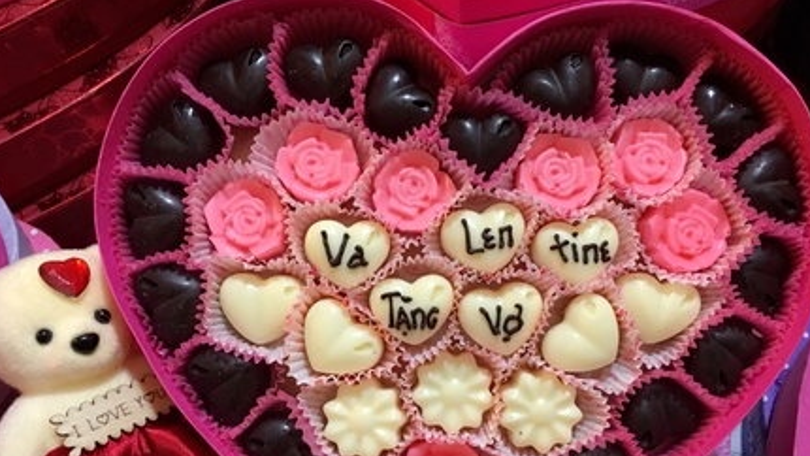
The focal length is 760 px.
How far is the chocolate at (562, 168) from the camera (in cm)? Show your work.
Endpoints: (514, 174), (609, 174)
Physical size: about 3.2 cm
Size in pixels = 609 - 514 = 95 px
Depth = focal length * physical size / size in pixels = 760 * 3.2 / 95 = 25.6 cm
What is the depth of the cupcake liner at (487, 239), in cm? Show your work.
Endpoints: (448, 213), (524, 247)
Physical size: about 2.8 cm
Size in pixels = sqrt((524 - 448)^2 + (247 - 213)^2) = 83 px
Depth = focal length * physical size / size in pixels = 760 * 2.8 / 83 = 25.6 cm
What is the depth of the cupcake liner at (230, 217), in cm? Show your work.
Endpoints: (236, 161), (236, 259)
Physical size: about 3.4 cm
Size in pixels = 259 - 161 = 98 px
Depth = focal length * physical size / size in pixels = 760 * 3.4 / 98 = 26.4 cm
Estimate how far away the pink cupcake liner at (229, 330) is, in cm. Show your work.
Endpoints: (272, 260), (271, 363)
Physical size: about 3.4 cm
Size in pixels = sqrt((272 - 271)^2 + (363 - 260)^2) = 103 px
Depth = focal length * physical size / size in pixels = 760 * 3.4 / 103 = 25.1 cm
